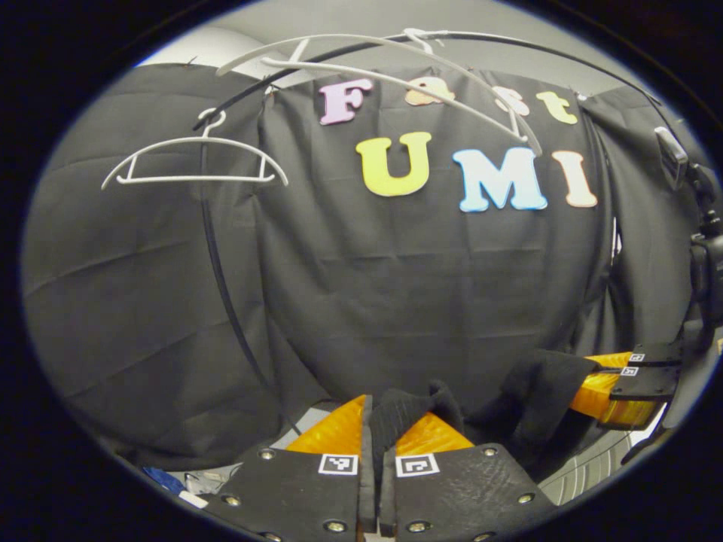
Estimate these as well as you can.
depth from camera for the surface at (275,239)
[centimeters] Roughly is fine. 113
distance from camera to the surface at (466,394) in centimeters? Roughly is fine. 93
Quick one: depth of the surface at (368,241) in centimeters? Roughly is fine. 100
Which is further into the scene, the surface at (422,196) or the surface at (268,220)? surface at (268,220)
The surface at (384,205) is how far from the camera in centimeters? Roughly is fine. 96
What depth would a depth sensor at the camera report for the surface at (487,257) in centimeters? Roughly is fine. 85
